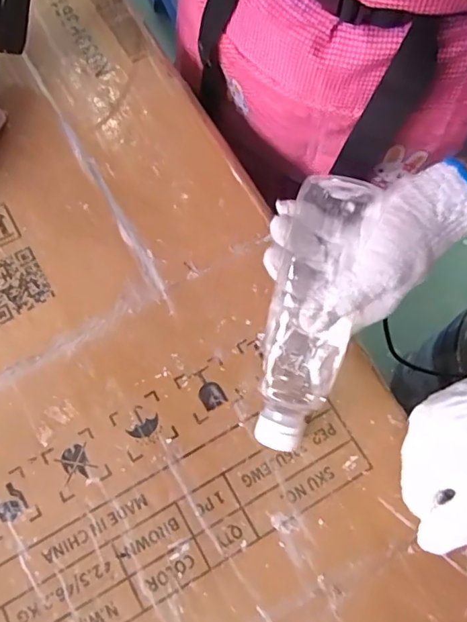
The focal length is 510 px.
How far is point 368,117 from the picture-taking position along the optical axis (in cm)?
39.9

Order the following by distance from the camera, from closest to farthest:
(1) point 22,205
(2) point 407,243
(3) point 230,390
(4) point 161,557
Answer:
(2) point 407,243
(4) point 161,557
(3) point 230,390
(1) point 22,205

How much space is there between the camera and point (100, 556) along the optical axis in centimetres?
34.9

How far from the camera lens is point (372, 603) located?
0.35 m

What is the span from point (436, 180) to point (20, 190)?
0.33m

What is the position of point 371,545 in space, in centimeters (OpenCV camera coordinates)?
(9.6, 16.4, 35.9)

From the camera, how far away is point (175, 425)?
380mm

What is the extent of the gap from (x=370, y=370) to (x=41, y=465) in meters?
0.26

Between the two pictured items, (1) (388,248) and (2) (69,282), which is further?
(2) (69,282)

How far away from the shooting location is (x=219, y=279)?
16.46 inches

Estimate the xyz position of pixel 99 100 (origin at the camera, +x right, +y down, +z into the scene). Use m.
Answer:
(-0.121, -0.191, 0.466)

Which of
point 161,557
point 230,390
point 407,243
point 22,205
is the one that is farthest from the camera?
point 22,205

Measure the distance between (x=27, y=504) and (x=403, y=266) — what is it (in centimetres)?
30.1

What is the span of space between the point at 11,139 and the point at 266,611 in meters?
0.43

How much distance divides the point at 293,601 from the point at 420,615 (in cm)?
8.5

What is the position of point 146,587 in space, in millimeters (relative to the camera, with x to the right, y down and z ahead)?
(-59, 187, 344)

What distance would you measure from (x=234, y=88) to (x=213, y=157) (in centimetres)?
7.8

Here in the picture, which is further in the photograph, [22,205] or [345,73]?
[22,205]

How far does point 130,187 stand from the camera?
1.442ft

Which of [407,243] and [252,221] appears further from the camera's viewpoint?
[252,221]

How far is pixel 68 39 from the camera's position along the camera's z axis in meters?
0.49

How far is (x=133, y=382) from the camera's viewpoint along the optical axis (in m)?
0.39

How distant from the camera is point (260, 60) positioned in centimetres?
40.0
